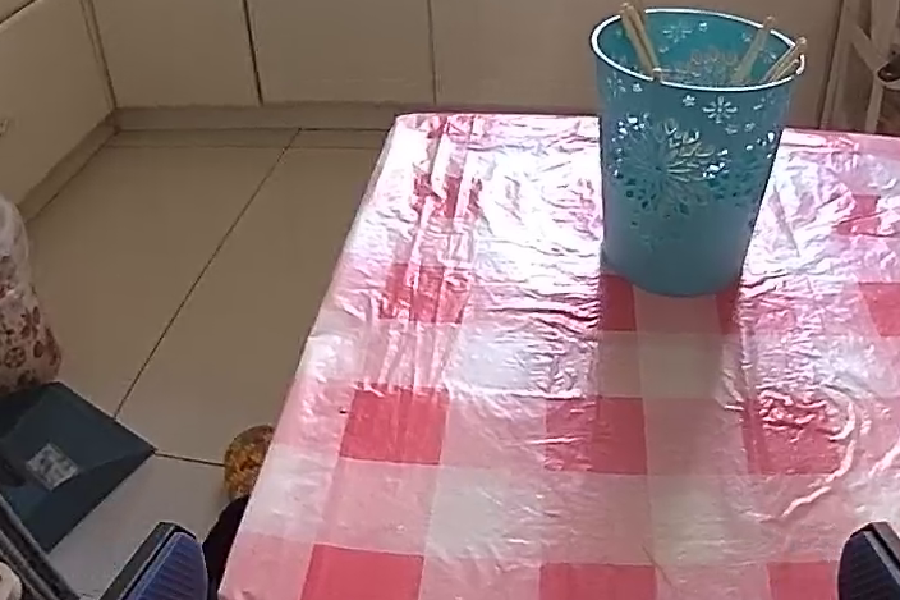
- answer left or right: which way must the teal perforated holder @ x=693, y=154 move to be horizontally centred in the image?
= left
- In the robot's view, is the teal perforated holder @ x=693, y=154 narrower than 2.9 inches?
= Nope
